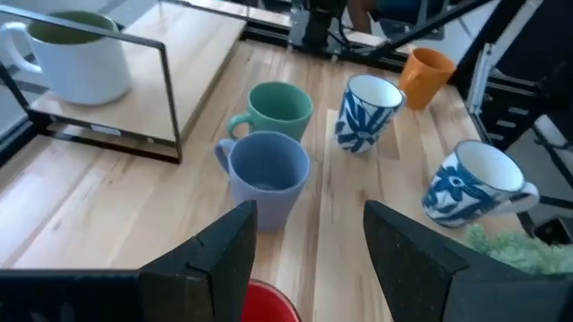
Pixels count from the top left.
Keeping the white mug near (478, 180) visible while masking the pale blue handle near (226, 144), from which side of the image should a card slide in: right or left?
left
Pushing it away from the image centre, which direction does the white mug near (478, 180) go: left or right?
right
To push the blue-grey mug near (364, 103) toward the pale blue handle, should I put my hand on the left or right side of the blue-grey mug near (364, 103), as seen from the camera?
right
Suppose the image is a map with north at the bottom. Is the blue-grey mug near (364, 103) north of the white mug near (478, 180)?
no
